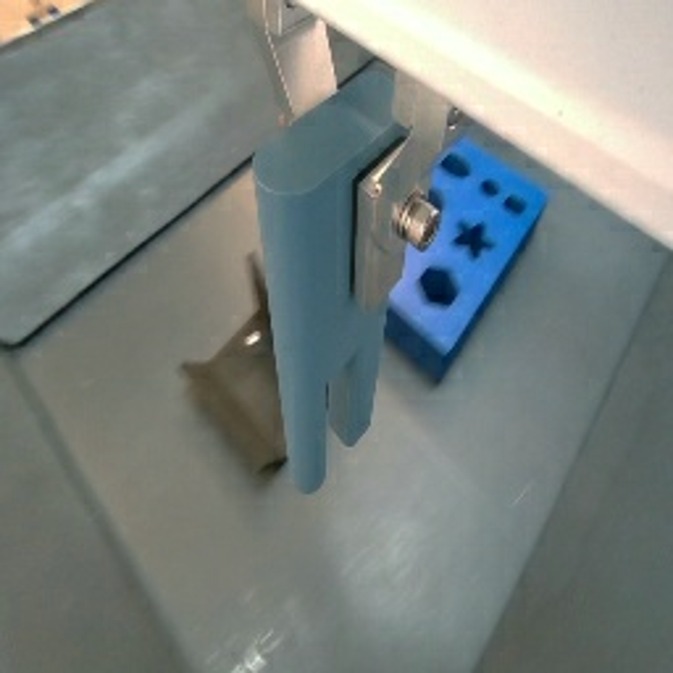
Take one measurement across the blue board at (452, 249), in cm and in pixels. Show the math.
Real size: about 23.0 cm
Edges: (394, 342), (504, 166)
Size in pixels = sqrt((504 - 394)^2 + (342 - 166)^2) = 208 px
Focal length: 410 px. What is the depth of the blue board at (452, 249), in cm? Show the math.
Depth = focal length * real size / size in pixels = 410 * 23.0 / 208 = 45.3 cm
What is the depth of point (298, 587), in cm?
34.9
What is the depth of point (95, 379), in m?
0.437
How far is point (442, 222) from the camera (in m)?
0.467
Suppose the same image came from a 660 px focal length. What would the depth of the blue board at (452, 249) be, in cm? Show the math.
Depth = focal length * real size / size in pixels = 660 * 23.0 / 208 = 73.0 cm
